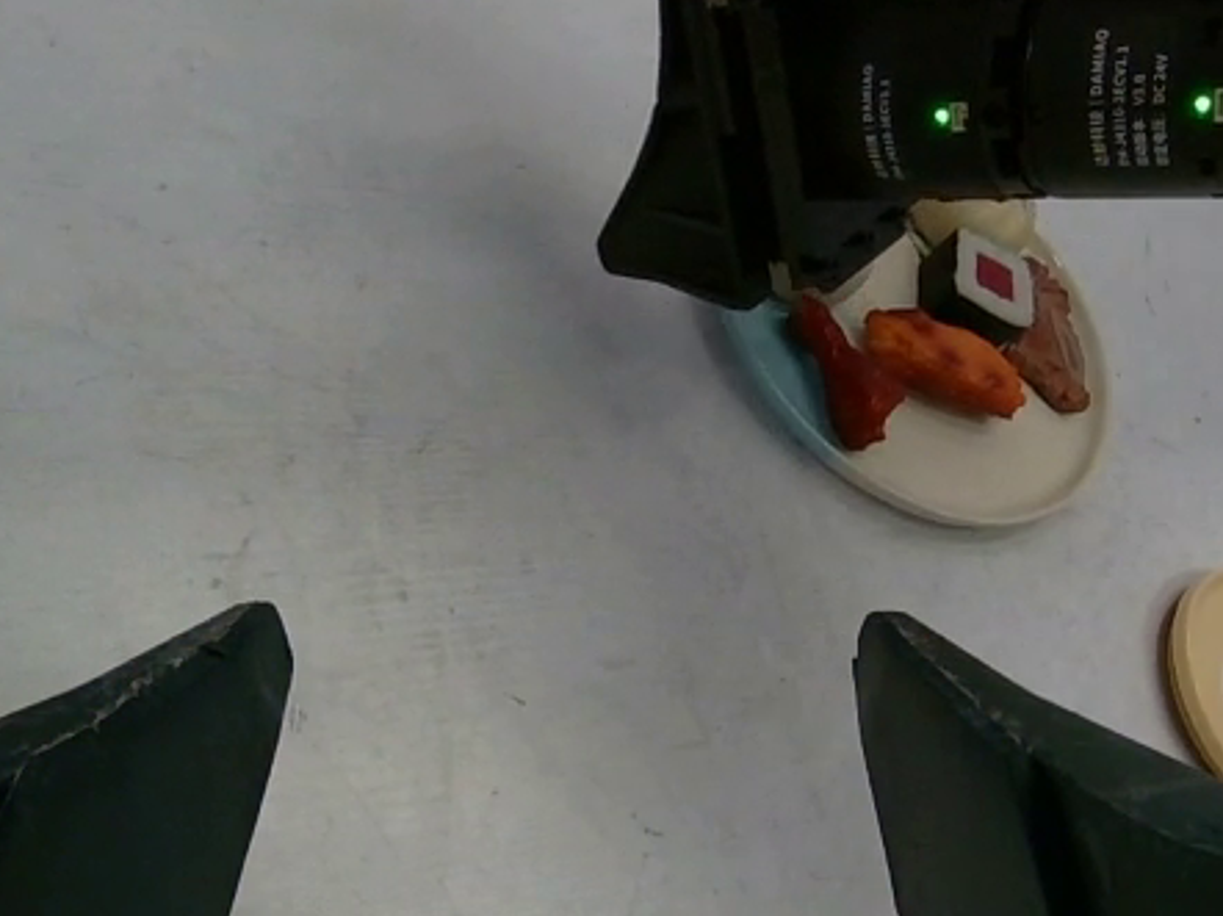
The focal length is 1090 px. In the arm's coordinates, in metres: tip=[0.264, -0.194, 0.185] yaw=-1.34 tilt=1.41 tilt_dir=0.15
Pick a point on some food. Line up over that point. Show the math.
Food: pixel (947, 363)
Going straight down, the gripper lands at: (301, 862)
Offset right in the image ≈ 0.220 m
Offset up in the image ≈ 0.207 m
Image right, in the arm's axes = (cos(yaw), sin(yaw)) = (cos(-1.34), sin(-1.34)) = (0.229, -0.973)
Image up, in the arm's axes = (-sin(yaw), cos(yaw)) = (0.973, 0.229)
Move = offset right × image right + offset up × image up = 0.220 × (0.229, -0.973) + 0.207 × (0.973, 0.229) = (0.252, -0.167) m
Goal = tip + move = (0.264, -0.194) + (0.252, -0.167) = (0.516, -0.361) m
Length of the move = √(0.252² + (-0.167)²) = 0.302 m
Lined up before the move (within 0.02 m)? 0.302 ≥ 0.02, so no
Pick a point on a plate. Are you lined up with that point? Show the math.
Plate: pixel (961, 471)
Going straight down, the gripper lands at: (301, 862)
Offset right in the image ≈ 0.246 m
Offset up in the image ≈ 0.177 m
Image right, in the arm's axes = (cos(yaw), sin(yaw)) = (cos(-1.34), sin(-1.34)) = (0.229, -0.973)
Image up, in the arm's axes = (-sin(yaw), cos(yaw)) = (0.973, 0.229)
Move = offset right × image right + offset up × image up = 0.246 × (0.229, -0.973) + 0.177 × (0.973, 0.229) = (0.229, -0.199) m
Goal = tip + move = (0.264, -0.194) + (0.229, -0.199) = (0.493, -0.393) m
Length of the move = √(0.229² + (-0.199)²) = 0.303 m
Lined up (within 0.02 m)? 0.303 ≥ 0.02, so no
